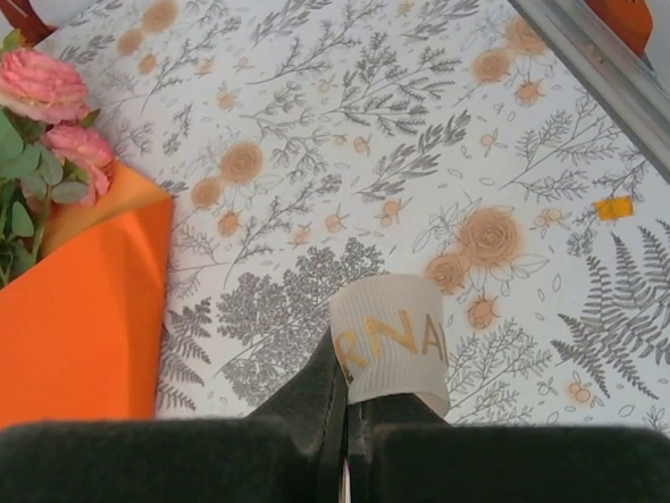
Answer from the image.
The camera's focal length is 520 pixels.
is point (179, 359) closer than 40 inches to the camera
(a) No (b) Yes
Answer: (b) Yes
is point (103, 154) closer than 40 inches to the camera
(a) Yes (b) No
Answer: (a) Yes
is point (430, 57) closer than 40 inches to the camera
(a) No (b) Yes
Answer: (b) Yes
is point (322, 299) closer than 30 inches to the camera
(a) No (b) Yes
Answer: (b) Yes
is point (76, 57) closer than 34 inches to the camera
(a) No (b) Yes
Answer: (b) Yes
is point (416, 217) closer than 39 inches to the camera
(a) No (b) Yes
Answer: (b) Yes
